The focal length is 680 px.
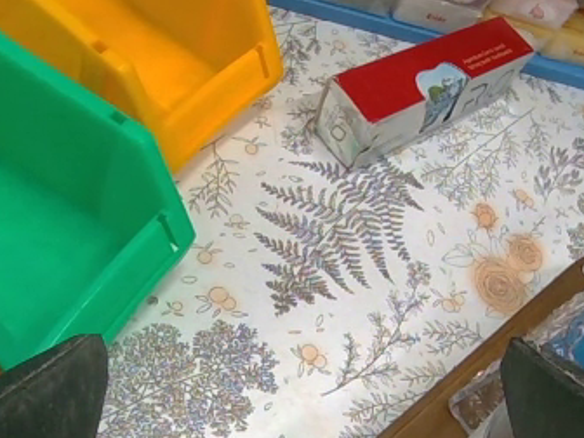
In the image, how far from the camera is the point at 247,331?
14.62 inches

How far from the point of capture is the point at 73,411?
12.9cm

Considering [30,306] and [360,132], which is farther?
[360,132]

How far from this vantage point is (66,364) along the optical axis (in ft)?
0.415

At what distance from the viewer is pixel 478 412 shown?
35.1 centimetres

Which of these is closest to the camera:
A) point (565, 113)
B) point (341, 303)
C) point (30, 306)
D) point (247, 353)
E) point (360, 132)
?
point (30, 306)

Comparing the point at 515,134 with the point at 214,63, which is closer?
the point at 214,63

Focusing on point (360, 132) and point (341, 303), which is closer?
point (341, 303)

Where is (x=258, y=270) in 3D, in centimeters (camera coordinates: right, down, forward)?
(-1.9, 3.0, 39.5)

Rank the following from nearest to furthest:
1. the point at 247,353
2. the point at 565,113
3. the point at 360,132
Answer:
the point at 247,353 → the point at 360,132 → the point at 565,113

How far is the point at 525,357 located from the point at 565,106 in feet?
1.669

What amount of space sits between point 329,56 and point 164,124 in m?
0.190

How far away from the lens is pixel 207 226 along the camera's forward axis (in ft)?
1.307

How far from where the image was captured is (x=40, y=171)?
361mm

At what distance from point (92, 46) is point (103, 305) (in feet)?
0.417

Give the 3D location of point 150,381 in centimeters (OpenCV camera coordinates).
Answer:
(-7.1, 8.1, 33.8)

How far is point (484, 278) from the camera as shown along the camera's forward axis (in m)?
0.451

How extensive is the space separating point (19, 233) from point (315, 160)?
0.191 metres

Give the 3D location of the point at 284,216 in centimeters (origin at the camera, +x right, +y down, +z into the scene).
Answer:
(-0.5, -0.1, 42.2)

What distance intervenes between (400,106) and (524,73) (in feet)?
0.669

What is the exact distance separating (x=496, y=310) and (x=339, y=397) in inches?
5.30

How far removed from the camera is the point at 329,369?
376mm

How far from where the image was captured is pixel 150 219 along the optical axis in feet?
1.135
